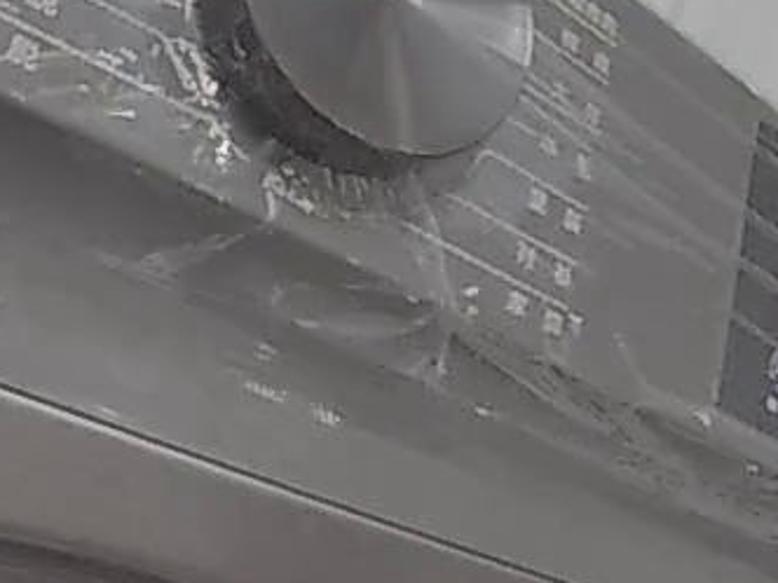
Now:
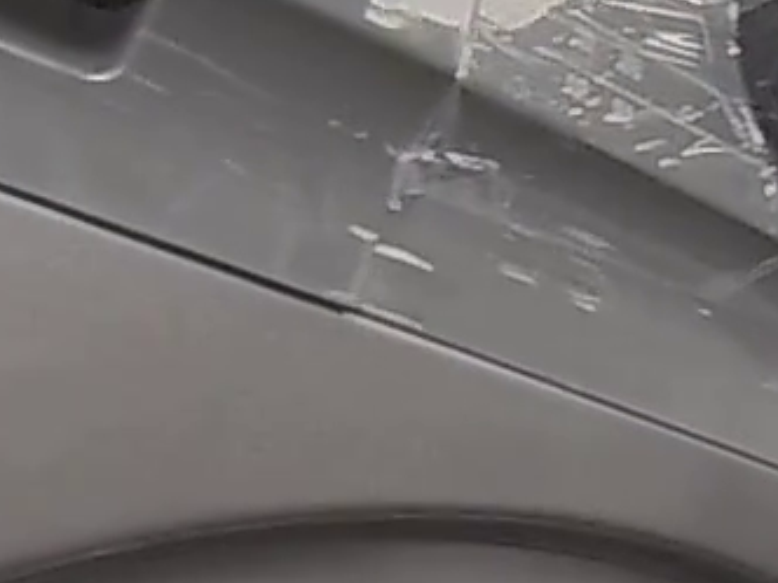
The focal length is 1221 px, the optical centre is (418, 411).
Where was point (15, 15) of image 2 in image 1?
out of view
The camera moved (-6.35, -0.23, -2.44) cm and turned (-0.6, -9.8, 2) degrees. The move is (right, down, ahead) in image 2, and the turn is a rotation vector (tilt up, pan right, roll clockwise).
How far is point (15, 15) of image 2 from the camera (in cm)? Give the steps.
Same point in image 1: out of view, so can't triangulate
Depth by eye ~ 16.6 cm
